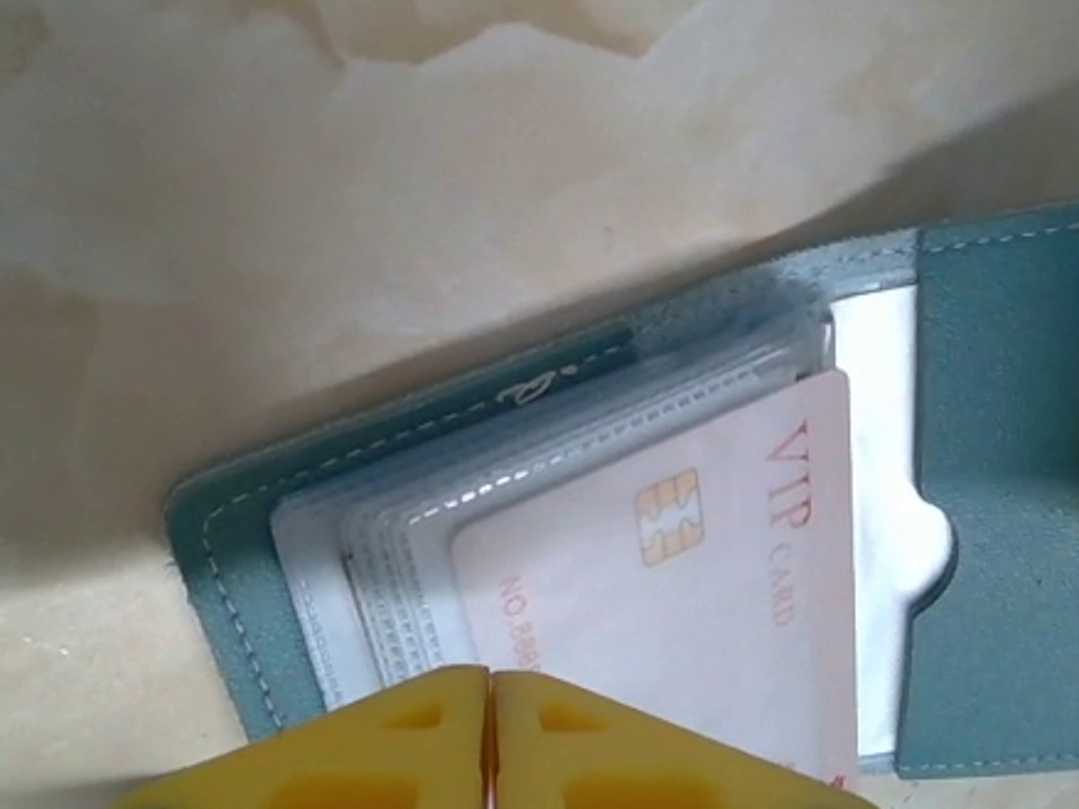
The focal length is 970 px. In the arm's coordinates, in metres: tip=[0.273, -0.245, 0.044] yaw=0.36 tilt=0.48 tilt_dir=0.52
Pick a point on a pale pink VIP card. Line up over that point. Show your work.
Pale pink VIP card: at (674, 581)
Spot straight below the gripper: (412, 602)
Offset right in the picture ≈ 0.033 m
Offset up in the picture ≈ -0.005 m, after correcting for the viewing angle (in raw pixels, the point is above the landing spot)
Picture right, in the arm's axes = (cos(yaw), sin(yaw)) = (cos(0.36), sin(0.36)) = (0.936, 0.352)
Picture up, in the arm's axes = (-sin(yaw), cos(yaw)) = (-0.352, 0.936)
Move = offset right × picture right + offset up × picture up = 0.033 × (0.936, 0.352) + (-0.005) × (-0.352, 0.936) = (0.033, 0.007) m
Goal = tip + move = (0.273, -0.245) + (0.033, 0.007) = (0.306, -0.238) m
Length of the move = √(0.033² + 0.007²) = 0.034 m
Lined up before the move (within 0.02 m)? 0.034 ≥ 0.02, so no
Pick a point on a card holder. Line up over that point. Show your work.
Card holder: at (1067, 318)
Spot straight below the gripper: (412, 602)
Offset right in the picture ≈ 0.092 m
Offset up in the picture ≈ 0.023 m
Picture right, in the arm's axes = (cos(yaw), sin(yaw)) = (cos(0.36), sin(0.36)) = (0.936, 0.352)
Picture up, in the arm's axes = (-sin(yaw), cos(yaw)) = (-0.352, 0.936)
Move = offset right × picture right + offset up × picture up = 0.092 × (0.936, 0.352) + 0.023 × (-0.352, 0.936) = (0.078, 0.054) m
Goal = tip + move = (0.273, -0.245) + (0.078, 0.054) = (0.351, -0.191) m
Length of the move = √(0.078² + 0.054²) = 0.095 m
Lined up before the move (within 0.02 m)? 0.095 ≥ 0.02, so no
